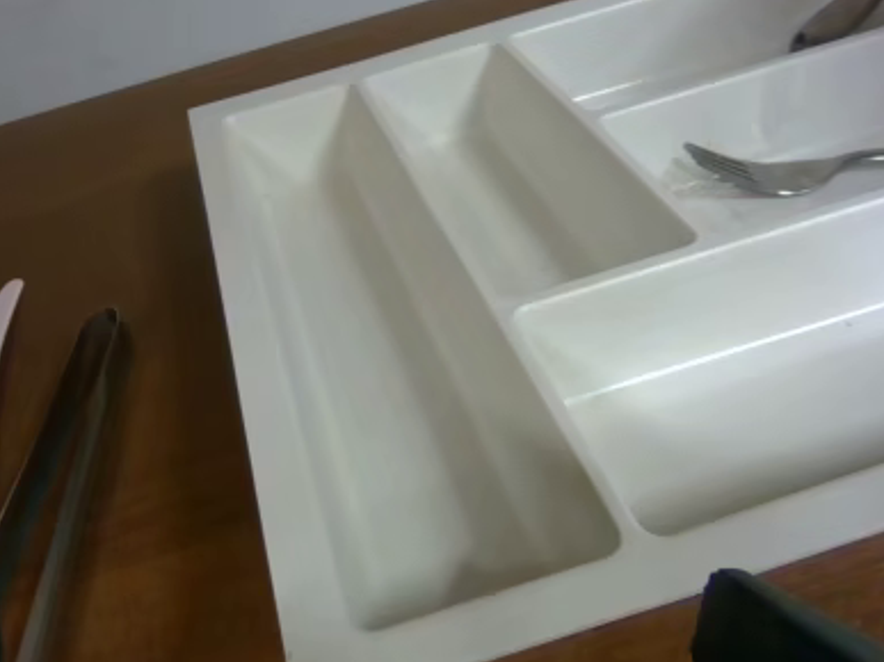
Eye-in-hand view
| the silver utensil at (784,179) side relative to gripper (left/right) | Right. |
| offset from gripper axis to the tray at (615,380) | Right 0.10 m; down 0.06 m. |
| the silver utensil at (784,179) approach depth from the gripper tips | 0.28 m. |
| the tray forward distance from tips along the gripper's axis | 0.18 m. |
